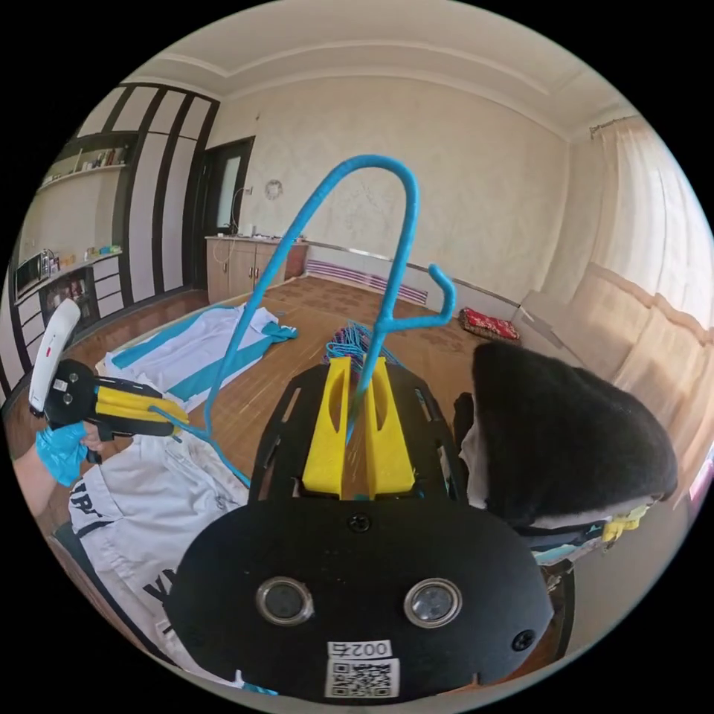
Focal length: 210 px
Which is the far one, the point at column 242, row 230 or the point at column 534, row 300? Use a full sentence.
Of the point at column 242, row 230 and the point at column 534, row 300, the one farther from the camera is the point at column 242, row 230.
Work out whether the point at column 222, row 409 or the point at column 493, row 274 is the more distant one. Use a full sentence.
From the camera's viewpoint, the farther of the point at column 222, row 409 and the point at column 493, row 274 is the point at column 493, row 274.
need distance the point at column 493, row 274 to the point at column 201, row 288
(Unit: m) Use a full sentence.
distance from the point at column 493, row 274 to the point at column 201, row 288 is roughly 4.90 m
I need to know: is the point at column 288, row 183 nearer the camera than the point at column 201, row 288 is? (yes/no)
Yes.
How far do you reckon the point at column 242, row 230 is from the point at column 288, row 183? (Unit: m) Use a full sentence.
The Euclidean distance from the point at column 242, row 230 to the point at column 288, row 183 measures 1.02 m.
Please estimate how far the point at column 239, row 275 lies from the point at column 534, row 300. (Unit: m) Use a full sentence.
distance from the point at column 239, row 275 to the point at column 534, row 300 is roughly 3.81 m
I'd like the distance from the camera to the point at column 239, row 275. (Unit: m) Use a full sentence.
The point at column 239, row 275 has a depth from the camera of 2.38 m.
